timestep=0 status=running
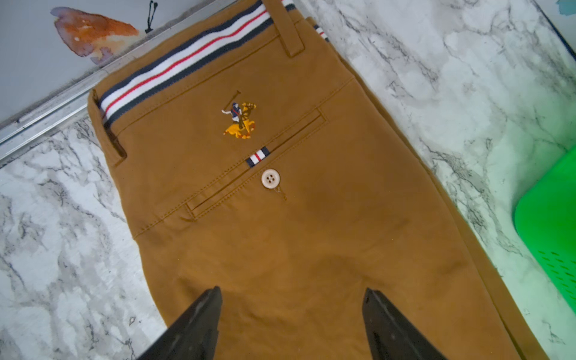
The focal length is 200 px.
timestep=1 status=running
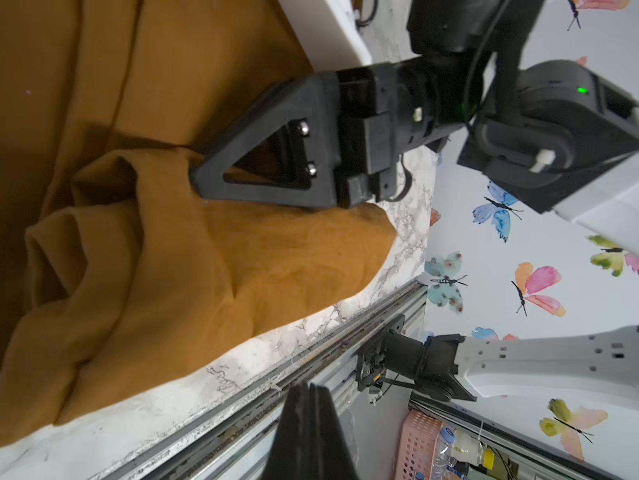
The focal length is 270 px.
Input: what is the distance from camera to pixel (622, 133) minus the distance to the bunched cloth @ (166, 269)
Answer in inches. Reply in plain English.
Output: The gap is 1.3 in.
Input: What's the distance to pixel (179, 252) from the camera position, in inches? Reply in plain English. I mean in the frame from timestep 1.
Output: Roughly 4.5 in from the viewpoint.
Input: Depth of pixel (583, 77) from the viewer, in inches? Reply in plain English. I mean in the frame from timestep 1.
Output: Its depth is about 6.5 in.
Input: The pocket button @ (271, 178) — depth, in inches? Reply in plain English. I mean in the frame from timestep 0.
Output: Estimated at 7.3 in.
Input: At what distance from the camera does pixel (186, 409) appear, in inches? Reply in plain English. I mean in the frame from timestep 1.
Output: I'd estimate 7.5 in.
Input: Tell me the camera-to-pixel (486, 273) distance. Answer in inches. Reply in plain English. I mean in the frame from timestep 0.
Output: About 8.1 in.
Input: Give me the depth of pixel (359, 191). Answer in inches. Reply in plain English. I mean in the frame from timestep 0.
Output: Estimated at 7.7 in.
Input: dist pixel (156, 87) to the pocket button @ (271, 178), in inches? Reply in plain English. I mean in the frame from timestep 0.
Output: I get 5.0 in.
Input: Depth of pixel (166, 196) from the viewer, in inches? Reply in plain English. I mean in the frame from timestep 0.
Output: 7.0 in.
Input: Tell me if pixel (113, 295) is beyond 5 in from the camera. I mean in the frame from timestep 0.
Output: Yes.
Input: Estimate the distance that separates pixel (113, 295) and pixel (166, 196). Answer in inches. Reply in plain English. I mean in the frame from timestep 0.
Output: I'd say 3.6 in.
